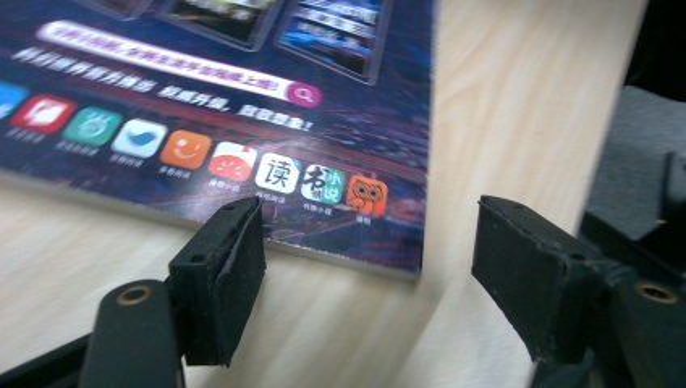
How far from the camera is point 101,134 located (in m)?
0.11

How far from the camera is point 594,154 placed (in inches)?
6.29

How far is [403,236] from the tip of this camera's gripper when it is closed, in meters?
0.01

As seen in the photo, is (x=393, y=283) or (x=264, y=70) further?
(x=264, y=70)

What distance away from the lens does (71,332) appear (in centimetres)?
9.2

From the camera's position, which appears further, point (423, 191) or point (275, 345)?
point (423, 191)

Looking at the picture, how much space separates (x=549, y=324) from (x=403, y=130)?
0.09 meters

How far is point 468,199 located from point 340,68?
74mm

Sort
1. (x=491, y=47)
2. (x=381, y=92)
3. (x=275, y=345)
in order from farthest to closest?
(x=491, y=47) > (x=381, y=92) > (x=275, y=345)

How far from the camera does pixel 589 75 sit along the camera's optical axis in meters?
0.19

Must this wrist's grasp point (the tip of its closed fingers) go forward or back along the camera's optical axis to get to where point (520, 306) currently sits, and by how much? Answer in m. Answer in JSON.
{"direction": "back", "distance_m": 0.037}

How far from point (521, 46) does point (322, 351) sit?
18.4 cm

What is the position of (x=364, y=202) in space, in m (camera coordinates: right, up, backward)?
(0.007, -0.003, -0.119)

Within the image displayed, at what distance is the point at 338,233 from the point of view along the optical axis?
0.11 m

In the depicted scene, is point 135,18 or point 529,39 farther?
point 529,39

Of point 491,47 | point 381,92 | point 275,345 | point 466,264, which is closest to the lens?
point 275,345

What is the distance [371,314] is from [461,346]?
1.18 inches

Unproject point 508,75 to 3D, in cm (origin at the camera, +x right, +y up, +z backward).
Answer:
(8.3, 6.0, -17.4)

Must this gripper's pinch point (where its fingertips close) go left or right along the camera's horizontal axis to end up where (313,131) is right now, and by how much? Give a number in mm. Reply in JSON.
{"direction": "left", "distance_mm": 21}

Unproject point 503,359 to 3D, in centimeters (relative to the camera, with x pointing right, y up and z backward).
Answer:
(5.0, -5.2, -10.9)

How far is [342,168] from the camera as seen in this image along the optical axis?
12.3 centimetres

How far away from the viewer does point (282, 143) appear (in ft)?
0.40

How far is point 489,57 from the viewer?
0.585 feet

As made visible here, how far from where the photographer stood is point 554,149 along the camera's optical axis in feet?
0.51

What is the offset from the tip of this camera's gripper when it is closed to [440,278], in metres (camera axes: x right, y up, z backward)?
(0.023, -0.021, -0.005)

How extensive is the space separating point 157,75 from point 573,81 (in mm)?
196

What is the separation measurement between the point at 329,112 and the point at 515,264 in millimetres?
85
